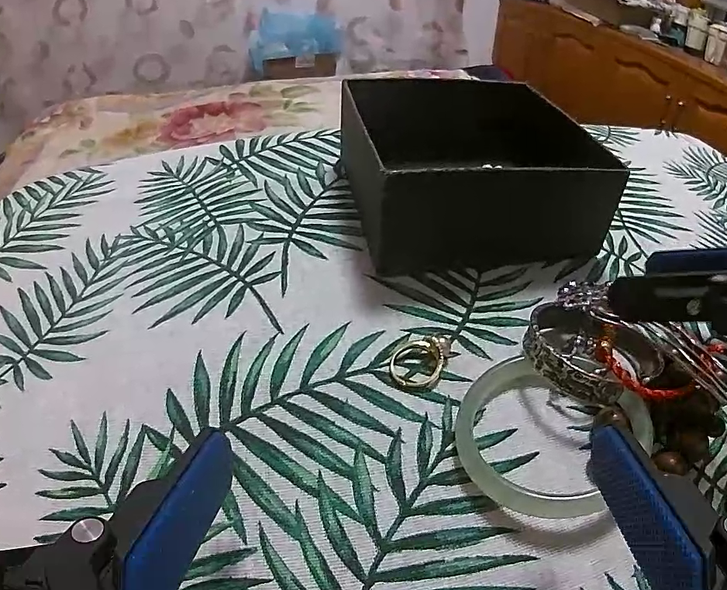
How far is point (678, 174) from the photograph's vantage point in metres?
0.339

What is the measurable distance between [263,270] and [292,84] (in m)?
1.198

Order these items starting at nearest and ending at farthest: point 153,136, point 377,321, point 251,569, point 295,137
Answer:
point 251,569, point 377,321, point 295,137, point 153,136

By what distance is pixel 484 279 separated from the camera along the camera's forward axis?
0.228 m

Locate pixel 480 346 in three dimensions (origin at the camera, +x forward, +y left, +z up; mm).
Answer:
(197, -49, -22)

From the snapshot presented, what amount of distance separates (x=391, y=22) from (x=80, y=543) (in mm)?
2213

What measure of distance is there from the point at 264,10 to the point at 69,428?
2041mm

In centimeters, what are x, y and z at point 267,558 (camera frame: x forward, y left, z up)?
(13.1, 3.2, -8.2)

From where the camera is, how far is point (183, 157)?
1.041ft

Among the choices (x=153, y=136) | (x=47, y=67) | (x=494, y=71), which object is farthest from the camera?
(x=47, y=67)

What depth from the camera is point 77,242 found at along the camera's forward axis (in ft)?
0.812

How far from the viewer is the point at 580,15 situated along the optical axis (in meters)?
1.492

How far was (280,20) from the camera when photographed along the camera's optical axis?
5.800ft

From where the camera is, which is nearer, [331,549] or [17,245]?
[331,549]

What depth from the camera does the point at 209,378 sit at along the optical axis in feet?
0.597

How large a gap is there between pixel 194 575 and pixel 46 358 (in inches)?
4.91

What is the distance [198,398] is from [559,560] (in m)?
0.143

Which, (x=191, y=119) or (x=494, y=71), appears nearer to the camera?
(x=191, y=119)

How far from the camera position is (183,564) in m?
0.082

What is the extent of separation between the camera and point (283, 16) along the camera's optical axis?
1.766m

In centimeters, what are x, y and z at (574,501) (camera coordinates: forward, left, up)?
(14.2, -7.1, -7.2)

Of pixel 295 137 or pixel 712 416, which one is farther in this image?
pixel 295 137

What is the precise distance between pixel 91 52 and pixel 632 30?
6.994 ft
